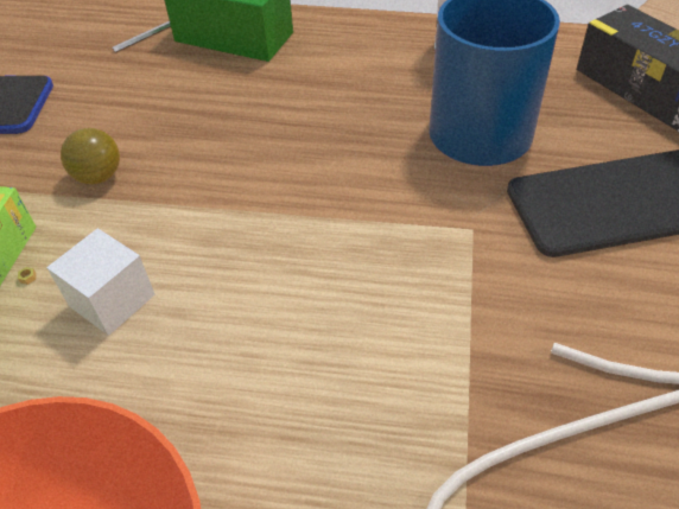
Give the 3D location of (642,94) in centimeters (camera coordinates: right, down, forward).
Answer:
(23.1, -12.2, 51.4)

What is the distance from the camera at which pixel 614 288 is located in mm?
412

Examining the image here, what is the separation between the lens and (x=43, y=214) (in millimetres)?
472

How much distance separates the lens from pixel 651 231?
1.411 ft

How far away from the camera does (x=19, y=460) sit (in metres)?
0.33

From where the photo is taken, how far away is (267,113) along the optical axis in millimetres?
537

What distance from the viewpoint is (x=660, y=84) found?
49.7cm

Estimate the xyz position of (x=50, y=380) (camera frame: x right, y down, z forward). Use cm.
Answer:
(-16.4, 7.1, 38.4)

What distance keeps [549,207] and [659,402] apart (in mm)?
145

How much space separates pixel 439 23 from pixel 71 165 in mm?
266

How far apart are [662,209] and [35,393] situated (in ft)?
1.32

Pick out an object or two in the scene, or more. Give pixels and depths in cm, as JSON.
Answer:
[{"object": "block", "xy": [229, 10], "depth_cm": 55.8}]

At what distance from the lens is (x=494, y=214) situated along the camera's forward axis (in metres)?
0.46

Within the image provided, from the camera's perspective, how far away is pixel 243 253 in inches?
17.37
